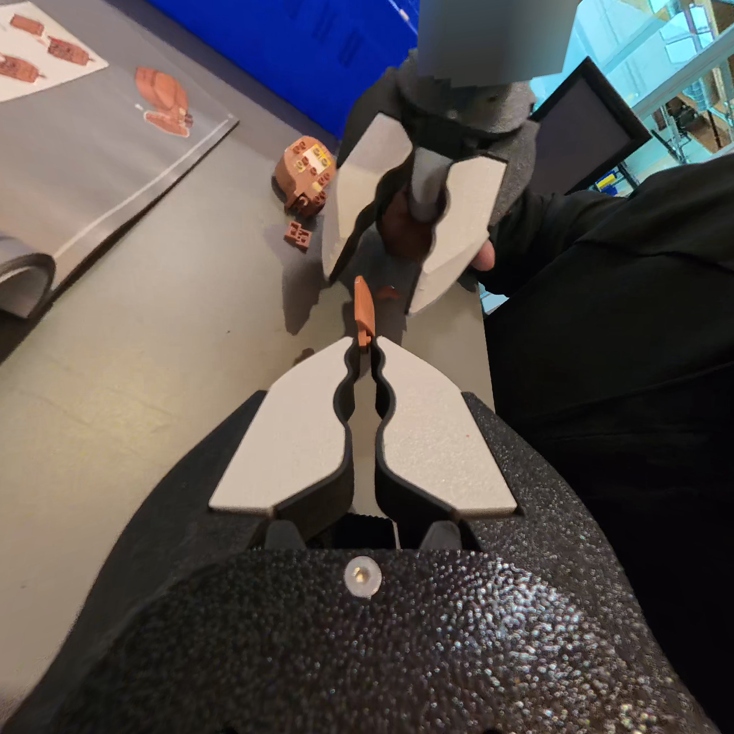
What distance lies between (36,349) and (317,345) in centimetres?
11.7

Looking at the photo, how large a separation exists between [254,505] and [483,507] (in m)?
0.047

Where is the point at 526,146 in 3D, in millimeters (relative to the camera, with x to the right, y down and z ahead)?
(83, -115, 161)

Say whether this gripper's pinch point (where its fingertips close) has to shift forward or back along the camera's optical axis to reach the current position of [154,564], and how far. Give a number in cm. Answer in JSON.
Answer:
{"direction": "back", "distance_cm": 8.9}

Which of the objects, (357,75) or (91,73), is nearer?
(91,73)

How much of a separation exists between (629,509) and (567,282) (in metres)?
0.223

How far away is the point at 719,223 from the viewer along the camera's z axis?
26.0cm

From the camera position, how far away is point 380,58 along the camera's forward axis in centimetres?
24.7

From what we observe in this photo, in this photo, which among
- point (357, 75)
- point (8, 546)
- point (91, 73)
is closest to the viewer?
point (8, 546)

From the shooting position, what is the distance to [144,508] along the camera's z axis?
2.44 inches

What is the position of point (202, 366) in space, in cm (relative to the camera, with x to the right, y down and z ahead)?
(-7.4, 0.0, 13.9)

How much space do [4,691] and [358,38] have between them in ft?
1.234

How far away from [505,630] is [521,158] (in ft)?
0.640

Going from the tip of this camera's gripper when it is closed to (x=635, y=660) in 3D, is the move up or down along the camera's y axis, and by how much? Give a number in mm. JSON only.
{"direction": "down", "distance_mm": 53}

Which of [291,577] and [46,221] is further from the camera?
[46,221]

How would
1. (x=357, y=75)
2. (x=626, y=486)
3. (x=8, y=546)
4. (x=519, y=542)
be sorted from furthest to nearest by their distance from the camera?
1. (x=357, y=75)
2. (x=626, y=486)
3. (x=8, y=546)
4. (x=519, y=542)

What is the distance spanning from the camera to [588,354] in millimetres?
280

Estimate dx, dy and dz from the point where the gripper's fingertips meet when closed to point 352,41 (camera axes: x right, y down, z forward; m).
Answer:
(-0.010, -0.238, 0.092)

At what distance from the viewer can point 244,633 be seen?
0.043 meters

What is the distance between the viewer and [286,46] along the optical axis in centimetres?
23.5

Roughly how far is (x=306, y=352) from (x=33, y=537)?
0.124 meters

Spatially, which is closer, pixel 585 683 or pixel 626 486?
pixel 585 683

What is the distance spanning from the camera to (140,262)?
0.139 meters

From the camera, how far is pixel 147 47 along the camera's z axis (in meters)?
0.189

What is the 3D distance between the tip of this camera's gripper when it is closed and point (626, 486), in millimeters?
226

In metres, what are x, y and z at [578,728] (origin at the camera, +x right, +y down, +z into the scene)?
(0.025, 0.042, 0.036)

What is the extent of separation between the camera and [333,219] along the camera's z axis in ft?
0.500
